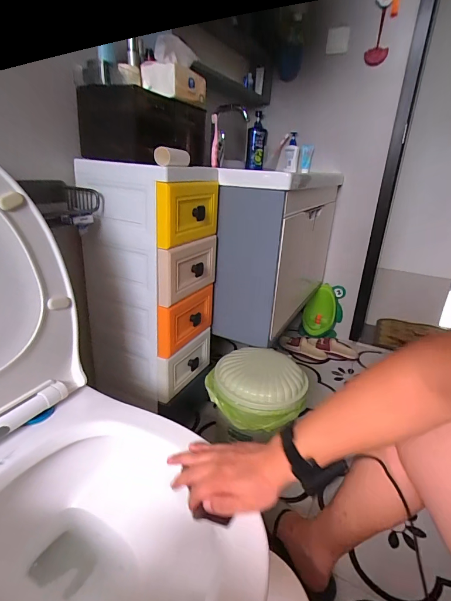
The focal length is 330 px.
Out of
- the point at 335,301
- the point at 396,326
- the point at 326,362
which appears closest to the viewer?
the point at 326,362

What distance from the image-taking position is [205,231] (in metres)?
0.885

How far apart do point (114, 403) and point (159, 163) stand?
517 mm

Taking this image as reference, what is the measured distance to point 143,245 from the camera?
0.790 m

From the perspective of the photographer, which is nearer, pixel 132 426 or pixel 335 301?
pixel 132 426

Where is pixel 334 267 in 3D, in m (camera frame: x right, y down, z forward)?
(0.567, -0.172, 1.715)

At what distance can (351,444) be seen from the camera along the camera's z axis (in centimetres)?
39.7

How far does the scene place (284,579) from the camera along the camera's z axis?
575 millimetres

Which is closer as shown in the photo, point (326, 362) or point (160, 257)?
point (160, 257)

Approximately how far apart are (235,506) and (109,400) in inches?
12.27

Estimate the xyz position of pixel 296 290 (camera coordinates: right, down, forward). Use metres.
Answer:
(0.362, -0.049, 1.682)

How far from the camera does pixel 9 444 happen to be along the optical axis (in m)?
0.513

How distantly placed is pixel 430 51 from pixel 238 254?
158.4 centimetres

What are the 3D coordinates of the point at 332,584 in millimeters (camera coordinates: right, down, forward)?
(228, 603, 702)

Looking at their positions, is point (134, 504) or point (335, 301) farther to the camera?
point (335, 301)

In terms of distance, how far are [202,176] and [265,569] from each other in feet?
2.580

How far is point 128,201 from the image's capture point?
0.760 m

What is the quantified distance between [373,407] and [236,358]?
0.540 m

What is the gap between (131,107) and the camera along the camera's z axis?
2.219 feet

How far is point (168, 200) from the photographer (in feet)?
2.397

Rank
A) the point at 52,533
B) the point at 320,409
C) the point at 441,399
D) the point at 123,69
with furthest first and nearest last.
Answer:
1. the point at 123,69
2. the point at 52,533
3. the point at 320,409
4. the point at 441,399

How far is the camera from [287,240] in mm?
1421

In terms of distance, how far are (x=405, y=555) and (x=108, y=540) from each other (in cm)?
73.7
